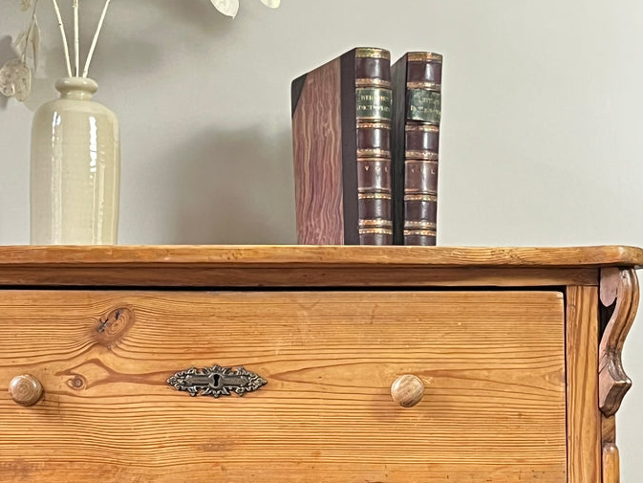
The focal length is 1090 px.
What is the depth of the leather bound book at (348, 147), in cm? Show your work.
Opposite edges: (351, 49), (351, 244)
Actual size ~ 24.6 cm
Size in pixels = 244 - 49 = 195 px
Depth = focal length * actual size / size in pixels = 1090 * 24.6 / 195 = 137.5 cm
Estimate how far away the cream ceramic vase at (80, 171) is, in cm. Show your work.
Opposite edges: (74, 77), (74, 245)
Actual size ~ 22.1 cm
Size in pixels = 245 - 77 = 168 px
Depth = focal length * actual size / size in pixels = 1090 * 22.1 / 168 = 143.4 cm
